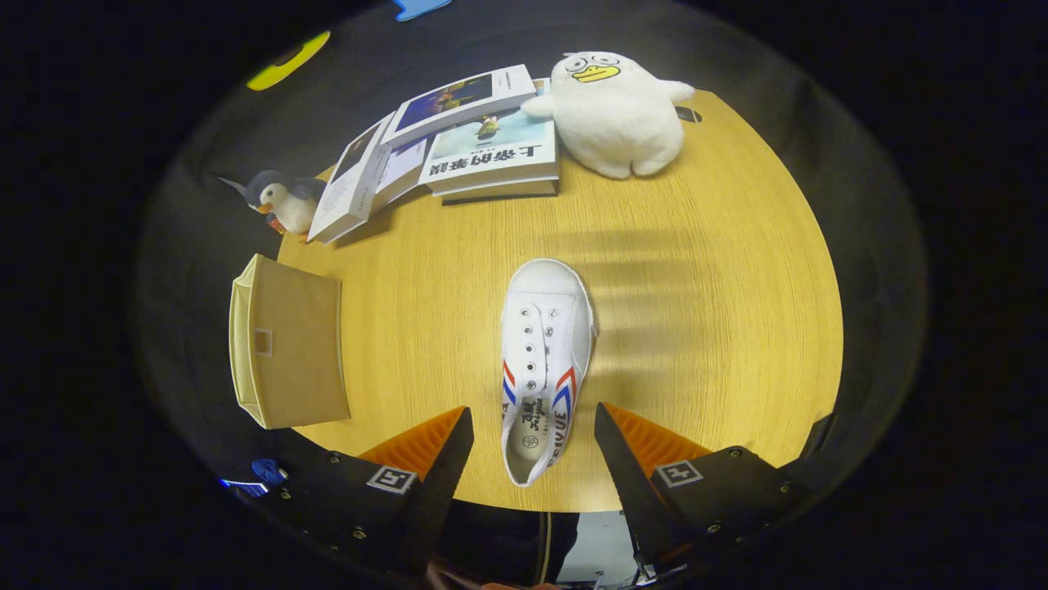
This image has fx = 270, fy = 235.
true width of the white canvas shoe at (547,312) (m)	0.075
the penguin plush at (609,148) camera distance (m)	0.232
